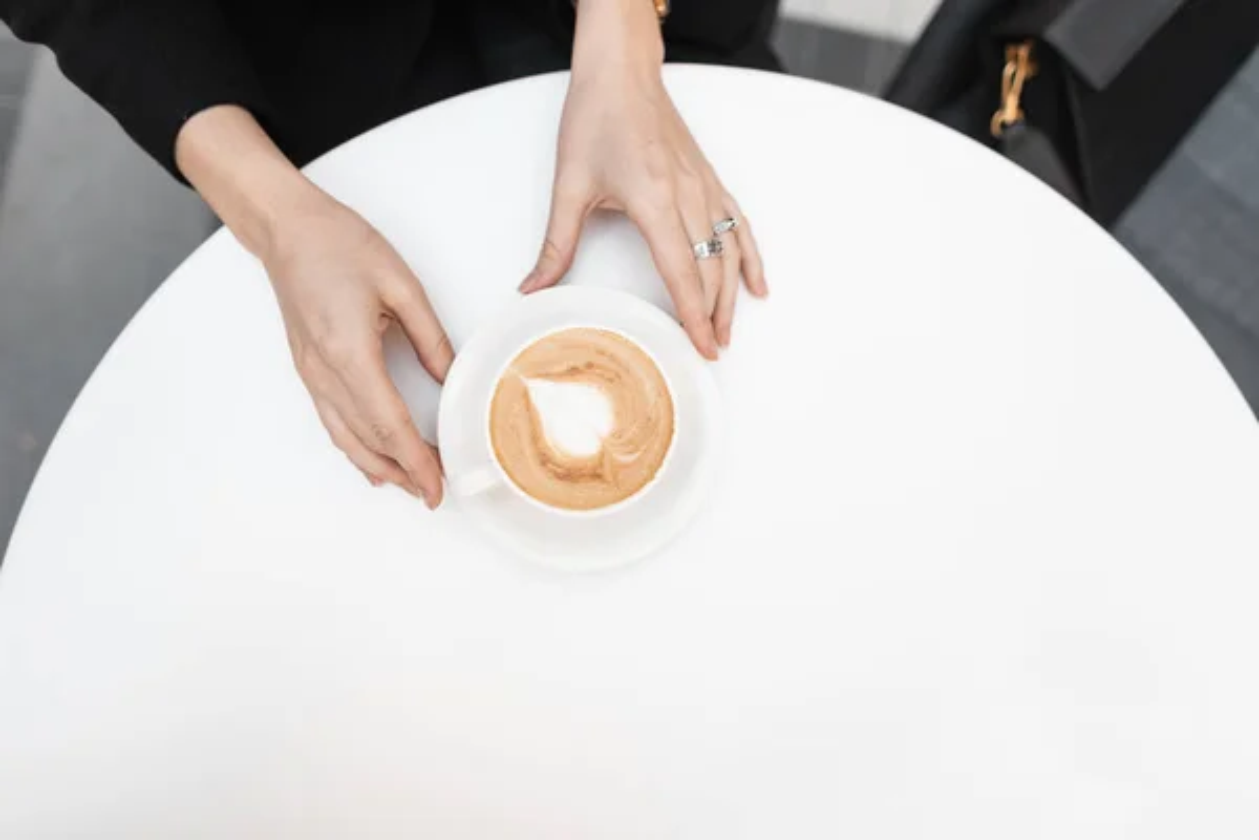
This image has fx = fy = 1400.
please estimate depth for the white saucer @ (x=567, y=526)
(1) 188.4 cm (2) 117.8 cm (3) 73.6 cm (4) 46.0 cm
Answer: 3
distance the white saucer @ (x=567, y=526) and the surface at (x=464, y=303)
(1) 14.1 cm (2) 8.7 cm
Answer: 1
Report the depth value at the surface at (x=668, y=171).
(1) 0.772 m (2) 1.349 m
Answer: 1
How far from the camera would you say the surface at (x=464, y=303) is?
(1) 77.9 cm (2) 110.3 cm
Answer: 1
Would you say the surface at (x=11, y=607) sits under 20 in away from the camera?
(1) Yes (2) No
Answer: 2
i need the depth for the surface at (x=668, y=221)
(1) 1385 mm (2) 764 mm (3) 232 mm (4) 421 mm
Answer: 2
